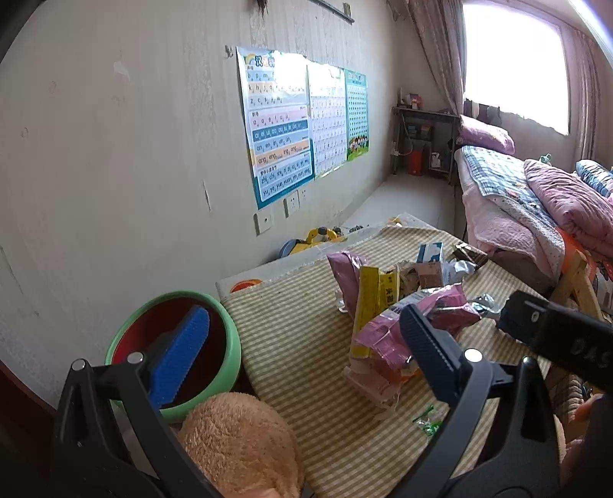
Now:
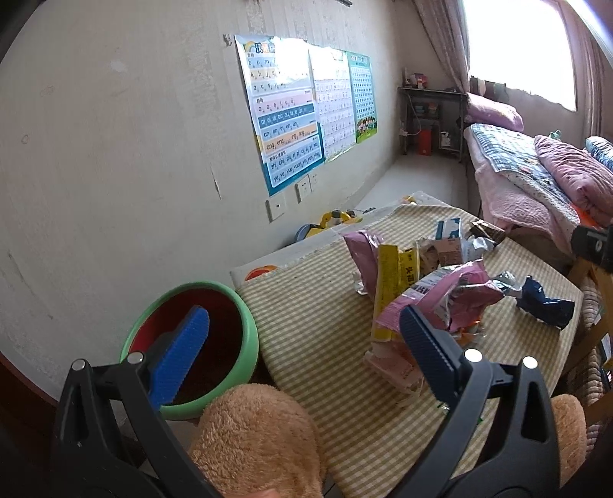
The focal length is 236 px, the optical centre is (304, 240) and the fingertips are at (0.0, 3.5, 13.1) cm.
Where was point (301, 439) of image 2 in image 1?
[280, 447]
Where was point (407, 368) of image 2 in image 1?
[383, 384]
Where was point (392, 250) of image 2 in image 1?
[373, 271]
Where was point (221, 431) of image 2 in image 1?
[203, 436]
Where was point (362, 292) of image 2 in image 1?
[343, 310]
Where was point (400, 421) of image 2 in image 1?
[377, 434]
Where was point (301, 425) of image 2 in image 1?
[281, 434]
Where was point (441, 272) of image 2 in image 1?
[419, 295]
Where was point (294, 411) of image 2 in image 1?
[274, 420]
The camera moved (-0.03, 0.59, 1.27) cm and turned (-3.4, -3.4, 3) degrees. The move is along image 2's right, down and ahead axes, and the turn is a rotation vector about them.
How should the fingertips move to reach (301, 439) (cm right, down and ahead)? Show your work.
Same point in image 1: (280, 447)
Lens distortion: too large to triangulate
Depth ≈ 15.9 cm
Right of the camera ≈ -0.3 cm
Down from the camera ≈ 18.2 cm
From the fingertips = (right, down, depth) - fingertips = (-0.3, 18.2, 15.9) - (0.0, 3.5, 13.1) = (-0.3, 14.7, 2.8) cm
Is that point where the fingertips would close? no
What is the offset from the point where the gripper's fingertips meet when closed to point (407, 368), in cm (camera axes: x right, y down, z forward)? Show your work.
Same point in image 1: (383, 384)
Lens distortion: too large to triangulate
Depth ≈ 20.8 cm
Right of the camera ≈ 11.0 cm
Down from the camera ≈ 13.7 cm
From the fingertips = (right, down, depth) - fingertips = (11.0, 13.7, 20.8) - (0.0, 3.5, 13.1) = (11.0, 10.2, 7.7) cm
Is that point where the fingertips would close? no
